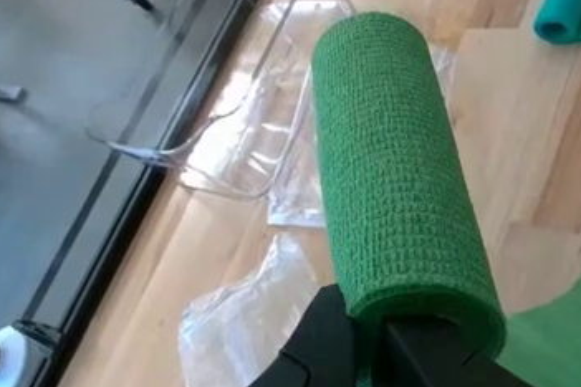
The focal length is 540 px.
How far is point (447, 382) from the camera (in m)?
0.07
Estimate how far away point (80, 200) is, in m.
2.21
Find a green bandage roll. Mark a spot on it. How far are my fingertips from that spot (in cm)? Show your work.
Where the fingertips would meet: pixel (354, 311), depth ≈ 11.0 cm
Green bandage roll: pixel (403, 224), depth ≈ 10.0 cm
Ahead = object depth - fingertip depth = 10.0 - 11.0 = -1.0 cm
Right of the fingertips ≈ 0.8 cm
Down from the fingertips ≈ -1.8 cm
Total distance = sqrt(ahead^2 + right^2 + down^2) = sqrt((-1.0)^2 + 0.8^2 + (-1.8)^2) = 2.2 cm
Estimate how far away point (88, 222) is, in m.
2.11
